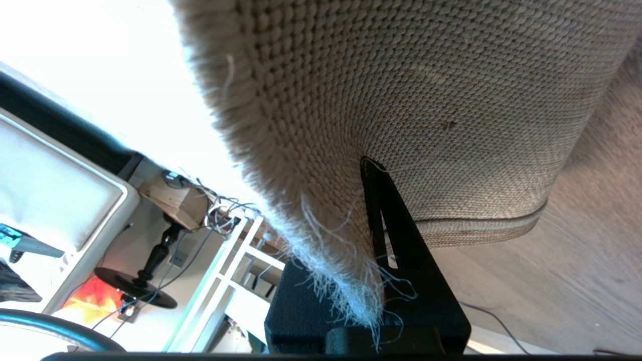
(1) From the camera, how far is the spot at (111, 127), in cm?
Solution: 113 cm.
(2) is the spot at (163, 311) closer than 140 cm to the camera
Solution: No.
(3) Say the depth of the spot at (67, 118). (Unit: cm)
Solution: 133 cm.
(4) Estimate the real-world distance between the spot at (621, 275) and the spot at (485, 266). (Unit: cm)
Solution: 22 cm.
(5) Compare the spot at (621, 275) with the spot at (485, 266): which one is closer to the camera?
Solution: The spot at (621, 275).
